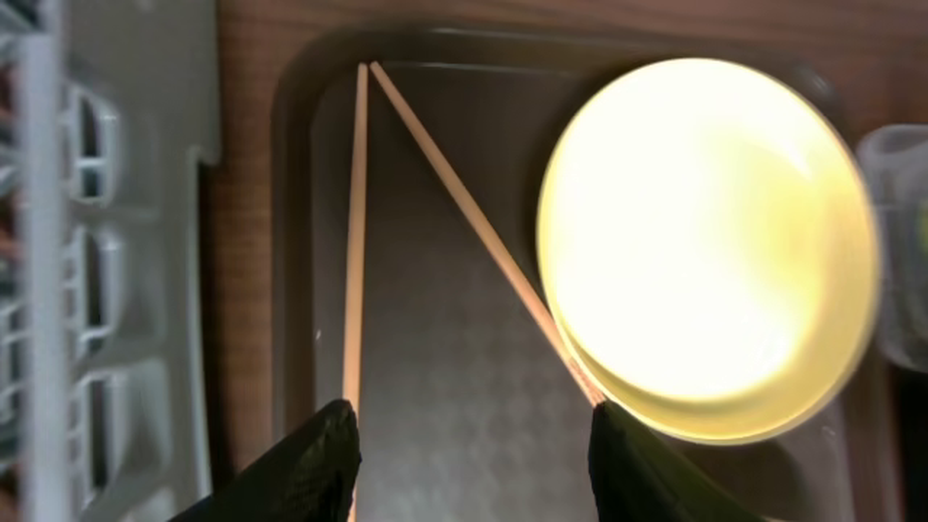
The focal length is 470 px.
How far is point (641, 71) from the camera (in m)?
0.23
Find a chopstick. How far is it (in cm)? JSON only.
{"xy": [445, 173], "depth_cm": 22.6}
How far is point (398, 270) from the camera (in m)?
0.22
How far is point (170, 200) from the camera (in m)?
0.16
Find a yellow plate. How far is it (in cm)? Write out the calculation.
Pixel: (711, 255)
Edge pixels: (708, 60), (708, 442)
Size in the image = 442 - 60 = 382 px
Actual size ~ 18.7 cm
Depth = focal length * actual size / size in the image = 470 * 18.7 / 382 = 23.0 cm
